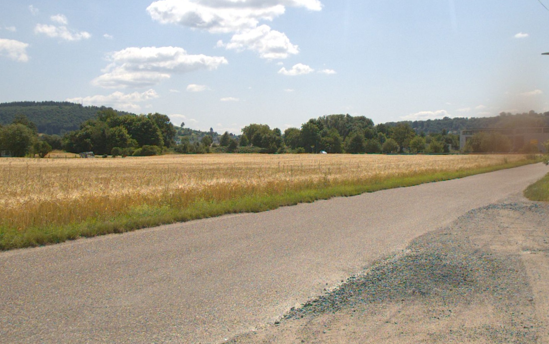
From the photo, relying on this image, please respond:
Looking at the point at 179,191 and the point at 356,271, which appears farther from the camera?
the point at 179,191

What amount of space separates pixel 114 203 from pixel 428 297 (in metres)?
8.21

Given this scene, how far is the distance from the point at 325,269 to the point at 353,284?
87 centimetres

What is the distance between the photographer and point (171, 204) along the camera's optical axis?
14393mm

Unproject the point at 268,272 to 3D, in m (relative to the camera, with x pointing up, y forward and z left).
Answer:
(-1.16, 7.55, 0.07)

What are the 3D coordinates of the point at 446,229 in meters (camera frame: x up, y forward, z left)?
(-1.01, 11.80, -3.23)

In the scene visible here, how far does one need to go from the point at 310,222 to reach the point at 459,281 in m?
5.32

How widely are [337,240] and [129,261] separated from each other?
3.57m

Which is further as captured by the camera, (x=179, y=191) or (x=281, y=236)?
(x=179, y=191)

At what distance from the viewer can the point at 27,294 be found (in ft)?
20.3

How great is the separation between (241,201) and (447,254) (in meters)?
7.77

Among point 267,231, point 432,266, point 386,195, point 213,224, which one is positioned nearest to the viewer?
point 432,266

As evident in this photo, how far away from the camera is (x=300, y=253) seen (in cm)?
886

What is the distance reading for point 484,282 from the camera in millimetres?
7029

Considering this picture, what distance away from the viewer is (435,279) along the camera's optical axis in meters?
7.26

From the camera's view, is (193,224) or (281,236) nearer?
(281,236)

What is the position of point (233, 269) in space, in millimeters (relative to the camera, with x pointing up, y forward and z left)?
(-1127, 7608, 496)

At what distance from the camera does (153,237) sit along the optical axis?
33.2ft

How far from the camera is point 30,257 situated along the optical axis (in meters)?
8.30

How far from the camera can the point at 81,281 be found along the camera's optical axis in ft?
22.1

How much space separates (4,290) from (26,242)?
271 centimetres

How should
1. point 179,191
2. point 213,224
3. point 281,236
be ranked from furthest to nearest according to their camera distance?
point 179,191, point 213,224, point 281,236

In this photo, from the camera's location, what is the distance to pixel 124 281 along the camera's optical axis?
268 inches
